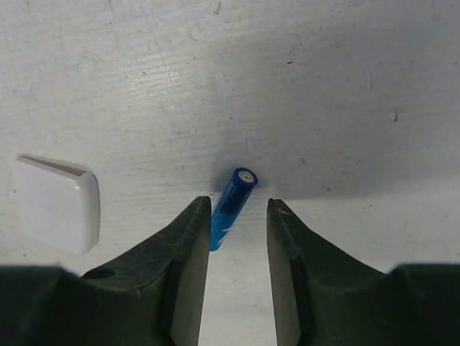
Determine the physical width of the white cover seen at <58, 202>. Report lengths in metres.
0.038 metres.

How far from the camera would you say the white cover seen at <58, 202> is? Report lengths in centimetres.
16.3 centimetres.

